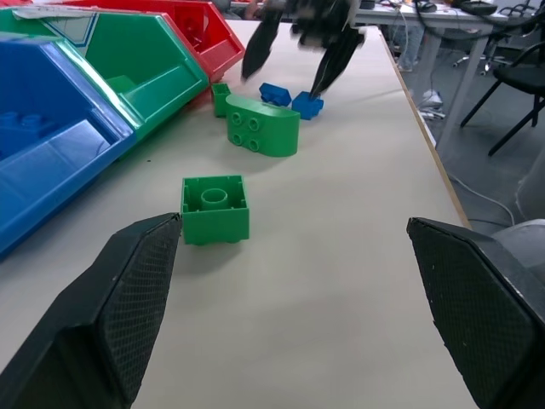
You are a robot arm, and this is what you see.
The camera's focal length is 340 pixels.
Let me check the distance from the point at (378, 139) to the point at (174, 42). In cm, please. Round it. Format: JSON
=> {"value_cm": 18}
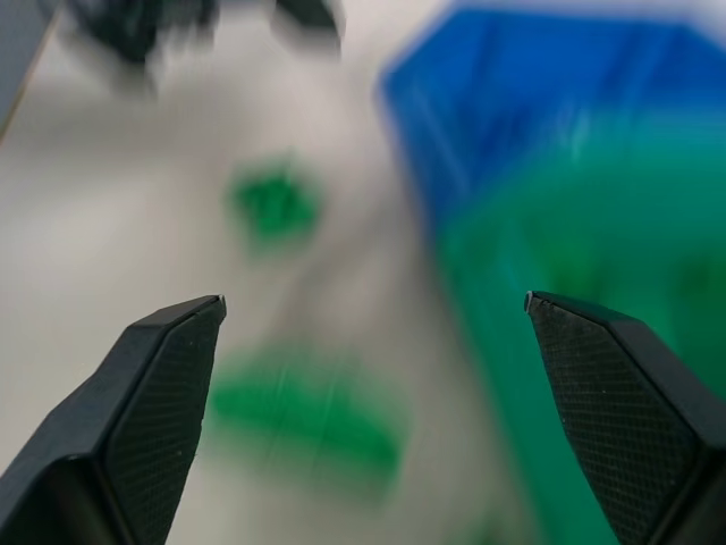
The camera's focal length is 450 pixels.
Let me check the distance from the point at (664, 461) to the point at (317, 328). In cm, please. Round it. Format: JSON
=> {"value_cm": 14}
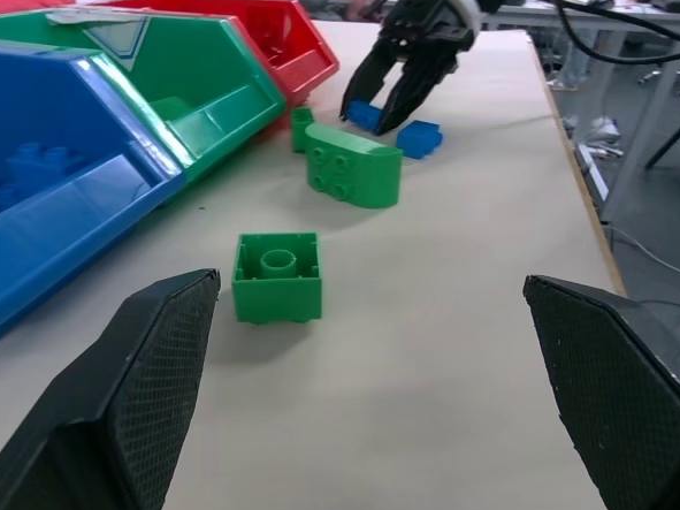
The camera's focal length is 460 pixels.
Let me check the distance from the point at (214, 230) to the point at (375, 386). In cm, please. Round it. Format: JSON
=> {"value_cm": 12}
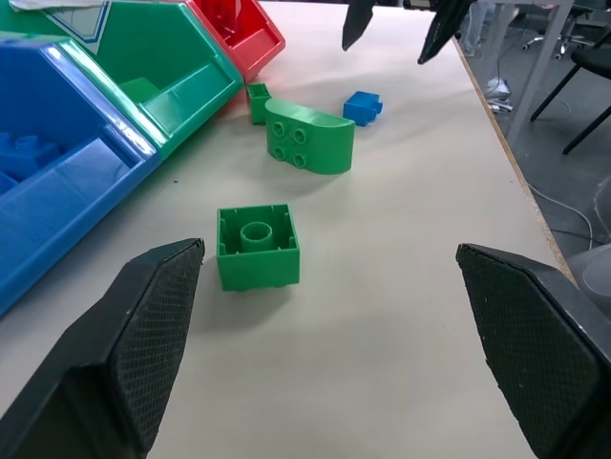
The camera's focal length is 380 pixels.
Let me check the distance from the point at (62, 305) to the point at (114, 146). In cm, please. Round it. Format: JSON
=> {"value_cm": 7}
